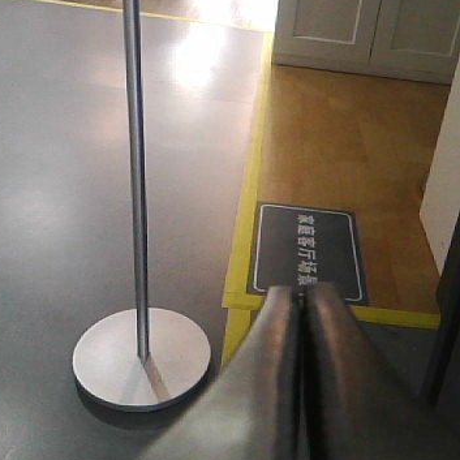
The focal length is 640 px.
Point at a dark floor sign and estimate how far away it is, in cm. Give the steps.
Pixel: (304, 246)
Edges: (253, 247), (360, 257)
Apparent size = √((360 - 253)² + (257 - 247)²) = 107 px
Real size ≈ 29.6 cm
Distance = focal length × real size / apparent size = 640 × 29.6 / 107 = 177.0 cm
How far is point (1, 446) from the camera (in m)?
1.141
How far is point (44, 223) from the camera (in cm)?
174.7
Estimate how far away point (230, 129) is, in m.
2.405
